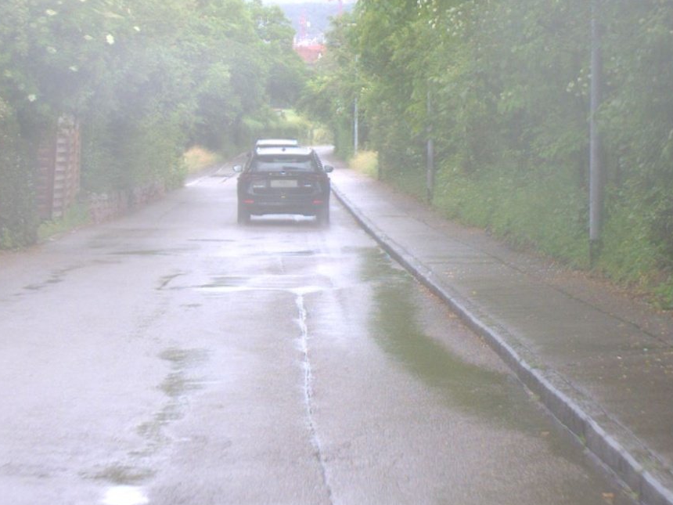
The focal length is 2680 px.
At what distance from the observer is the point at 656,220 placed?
26.7 m

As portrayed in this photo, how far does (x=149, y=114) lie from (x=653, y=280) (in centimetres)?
3366

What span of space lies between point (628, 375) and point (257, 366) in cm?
321

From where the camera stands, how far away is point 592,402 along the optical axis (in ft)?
45.7

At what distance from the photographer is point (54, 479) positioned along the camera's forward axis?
11.9 metres

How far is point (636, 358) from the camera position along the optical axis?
16255mm

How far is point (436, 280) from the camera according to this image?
28163mm

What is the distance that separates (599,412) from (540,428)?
0.56 m

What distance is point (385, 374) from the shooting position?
55.7ft

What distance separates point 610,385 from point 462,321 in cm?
675

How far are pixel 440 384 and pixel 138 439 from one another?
3202mm

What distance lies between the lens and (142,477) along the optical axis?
12.0 m

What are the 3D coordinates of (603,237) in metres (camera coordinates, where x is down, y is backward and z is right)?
(-0.16, -28.53, 2.84)

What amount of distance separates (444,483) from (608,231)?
1731 centimetres

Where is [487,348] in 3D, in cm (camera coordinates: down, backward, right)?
(66, -1873, 105)

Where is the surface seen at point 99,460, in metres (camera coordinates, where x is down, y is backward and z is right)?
(0.96, -12.50, -1.10)

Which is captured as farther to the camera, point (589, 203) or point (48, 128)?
point (48, 128)

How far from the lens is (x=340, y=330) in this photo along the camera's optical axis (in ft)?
67.8

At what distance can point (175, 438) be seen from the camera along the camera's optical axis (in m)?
13.5
